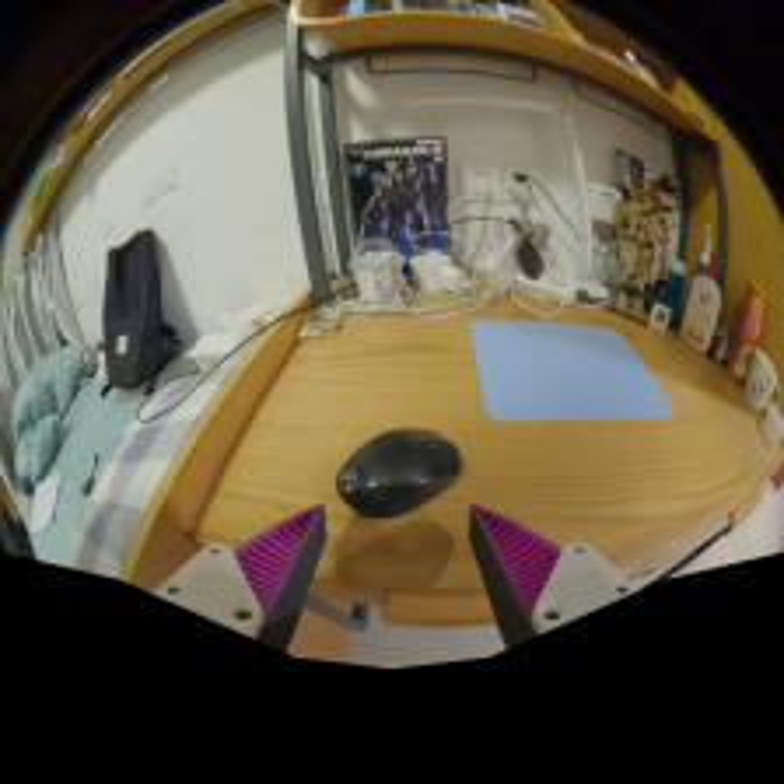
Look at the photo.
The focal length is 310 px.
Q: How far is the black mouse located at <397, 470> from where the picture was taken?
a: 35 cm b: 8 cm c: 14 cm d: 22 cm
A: d: 22 cm
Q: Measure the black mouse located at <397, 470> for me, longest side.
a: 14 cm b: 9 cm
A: b: 9 cm
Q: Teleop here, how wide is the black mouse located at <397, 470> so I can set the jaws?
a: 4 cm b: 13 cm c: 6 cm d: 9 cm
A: c: 6 cm
